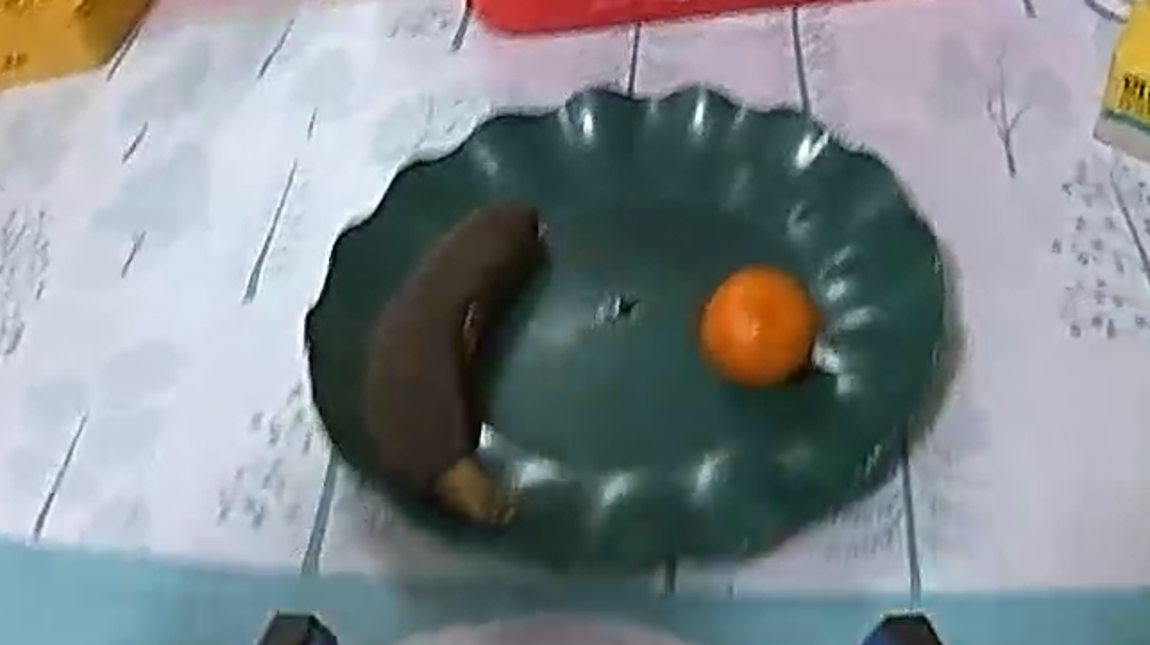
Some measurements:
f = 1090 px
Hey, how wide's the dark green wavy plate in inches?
Somewhere near 9.4 inches.
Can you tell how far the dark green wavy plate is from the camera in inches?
14.9 inches from the camera.
